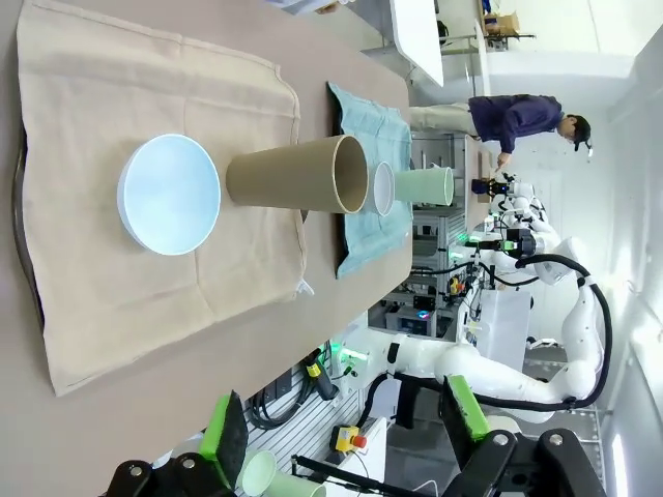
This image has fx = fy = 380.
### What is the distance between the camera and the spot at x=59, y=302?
27 centimeters

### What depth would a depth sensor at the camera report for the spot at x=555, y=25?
311 centimeters

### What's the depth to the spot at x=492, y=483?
7 centimeters

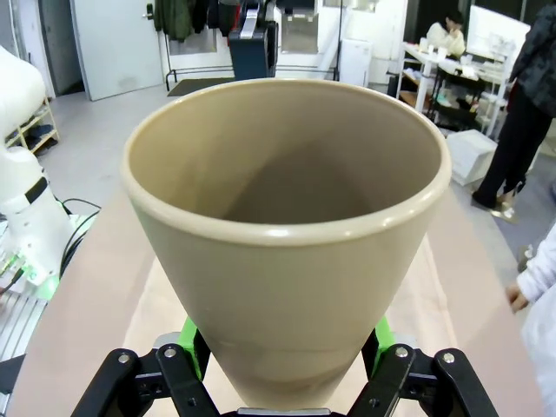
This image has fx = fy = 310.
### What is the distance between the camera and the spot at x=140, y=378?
9 centimeters

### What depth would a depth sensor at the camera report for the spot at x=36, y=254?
47 centimeters

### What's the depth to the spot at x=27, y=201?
42 centimeters

